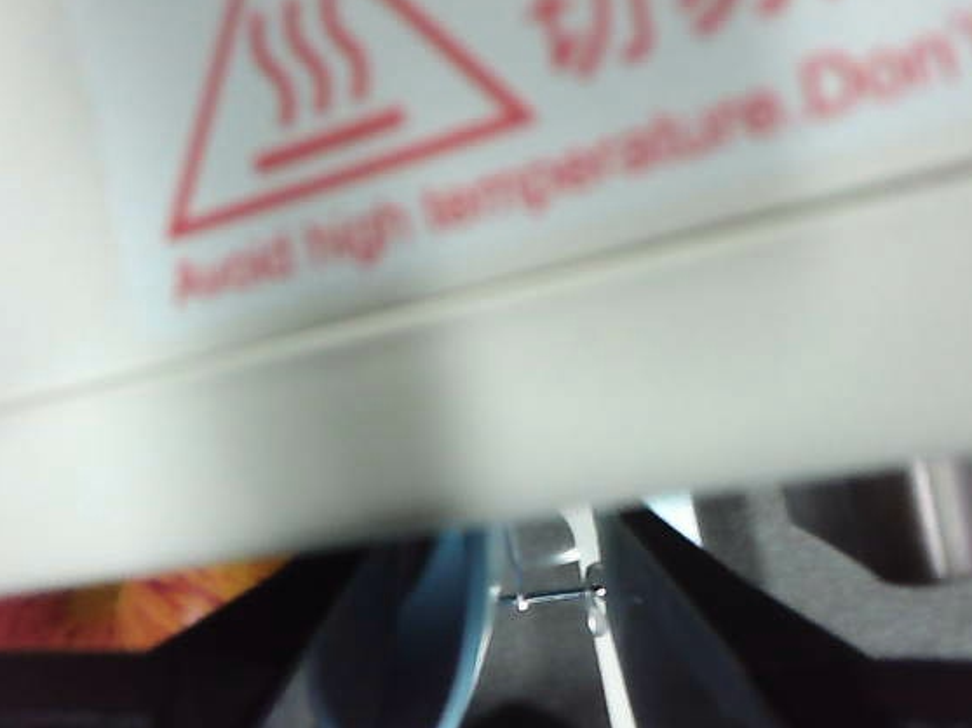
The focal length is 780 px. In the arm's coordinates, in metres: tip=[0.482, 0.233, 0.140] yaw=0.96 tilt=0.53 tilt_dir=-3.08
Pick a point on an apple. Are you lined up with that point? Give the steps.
Apple: pixel (93, 608)
Going straight down, the gripper lands at: (508, 504)
Gap right in the picture ~ -0.056 m
Gap up in the picture ~ -0.014 m
Picture right, in the arm's axes = (cos(yaw), sin(yaw)) = (cos(0.96), sin(0.96)) = (0.574, 0.819)
Picture up, in the arm's axes = (-sin(yaw), cos(yaw)) = (-0.819, 0.574)
Move = gap right * picture right + gap up * picture up = -0.056 * (0.574, 0.819) + (-0.014) * (-0.819, 0.574) = (-0.021, -0.054) m
New position = tip + move = (0.482, 0.233) + (-0.021, -0.054) = (0.461, 0.179) m
Distance to move = sqrt((-0.021)**2 + (-0.054)**2) = 0.058 m
Lined up (within 0.02 m)? 0.058 >= 0.02, so no
